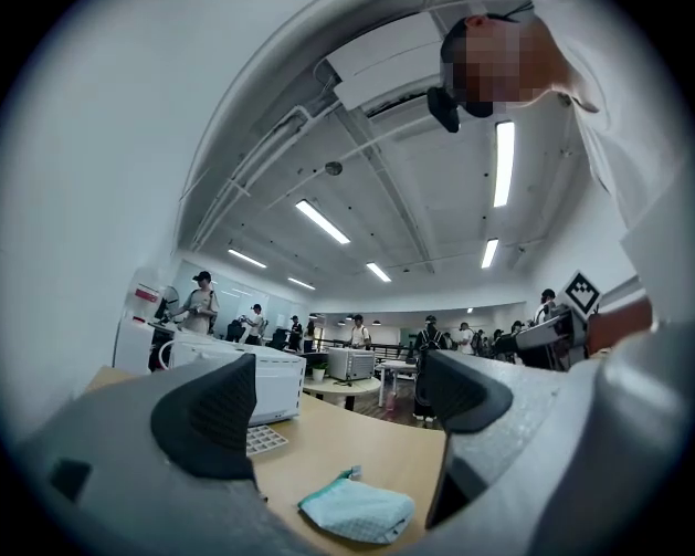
The depth of point (x=487, y=197) is 2.3 m.
Of point (x=400, y=223) and point (x=317, y=355), the one with the larger depth is point (x=400, y=223).
In camera coordinates, point (x=492, y=223) has a depth of 2.8 m.
Out of point (x=338, y=381) and point (x=260, y=285), the one further from the camera is point (x=260, y=285).
